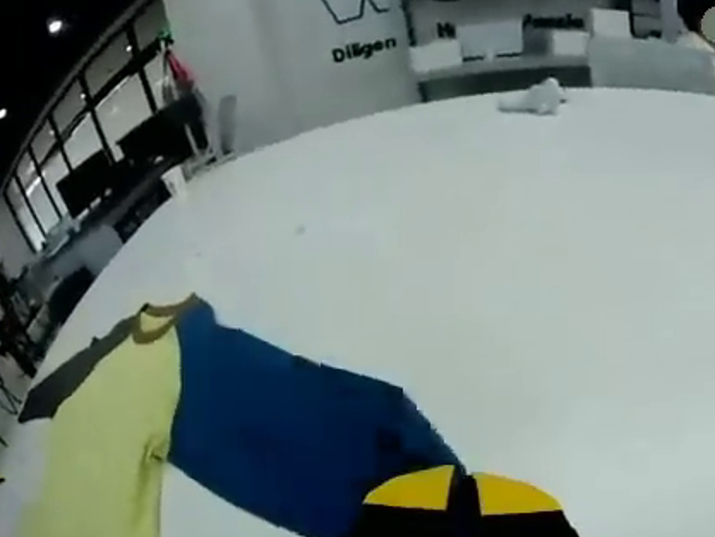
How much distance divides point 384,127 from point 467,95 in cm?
174.1

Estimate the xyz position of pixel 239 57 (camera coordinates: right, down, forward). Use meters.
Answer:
(-0.923, -1.468, 2.164)

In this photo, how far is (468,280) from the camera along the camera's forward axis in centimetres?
29.7

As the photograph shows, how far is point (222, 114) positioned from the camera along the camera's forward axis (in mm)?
2088

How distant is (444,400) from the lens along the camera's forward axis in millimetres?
217

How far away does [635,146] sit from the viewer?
0.405 metres

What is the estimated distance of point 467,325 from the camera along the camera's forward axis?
26.0cm

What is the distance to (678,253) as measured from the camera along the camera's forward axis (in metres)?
0.230

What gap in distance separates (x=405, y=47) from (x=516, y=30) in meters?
0.777

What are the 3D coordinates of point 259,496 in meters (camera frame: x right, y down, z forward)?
(-0.075, 0.146, 0.202)

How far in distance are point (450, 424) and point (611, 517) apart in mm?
113

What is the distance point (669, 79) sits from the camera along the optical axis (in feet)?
2.134

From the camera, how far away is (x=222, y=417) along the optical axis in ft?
0.866

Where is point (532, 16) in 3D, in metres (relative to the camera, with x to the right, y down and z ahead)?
(1.012, -1.744, 1.796)

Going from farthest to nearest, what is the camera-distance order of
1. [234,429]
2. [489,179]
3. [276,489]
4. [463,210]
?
[489,179], [463,210], [234,429], [276,489]

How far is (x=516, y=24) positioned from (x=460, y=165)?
6.146ft

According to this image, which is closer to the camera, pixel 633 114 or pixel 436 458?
pixel 436 458

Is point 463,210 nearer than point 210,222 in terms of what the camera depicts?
Yes

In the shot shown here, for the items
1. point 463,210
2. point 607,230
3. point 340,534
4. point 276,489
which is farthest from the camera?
point 463,210

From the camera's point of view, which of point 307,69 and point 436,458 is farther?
point 307,69

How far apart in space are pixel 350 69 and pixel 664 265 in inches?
100.37

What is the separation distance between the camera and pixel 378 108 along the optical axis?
2.461 m

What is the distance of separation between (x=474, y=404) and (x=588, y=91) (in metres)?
0.874
